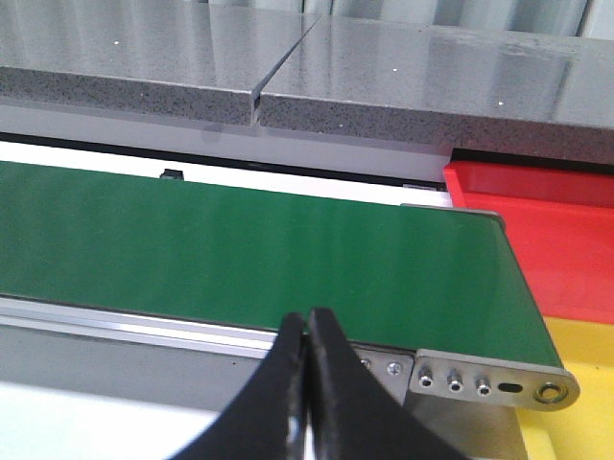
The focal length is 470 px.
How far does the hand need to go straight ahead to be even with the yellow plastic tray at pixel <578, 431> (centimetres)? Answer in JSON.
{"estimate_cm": 12.4}
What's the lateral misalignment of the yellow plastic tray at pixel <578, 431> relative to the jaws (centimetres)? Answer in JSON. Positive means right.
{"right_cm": 16.0}
